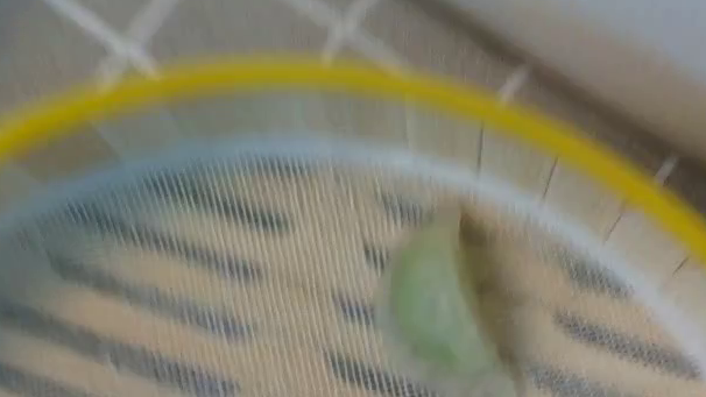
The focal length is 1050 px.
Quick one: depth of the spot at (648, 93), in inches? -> 11.7in
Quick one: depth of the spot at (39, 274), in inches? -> 10.9in
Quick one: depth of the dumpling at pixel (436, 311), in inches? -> 10.5in
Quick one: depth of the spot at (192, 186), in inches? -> 10.9in
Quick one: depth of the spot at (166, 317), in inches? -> 10.8in
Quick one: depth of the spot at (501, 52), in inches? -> 12.5in
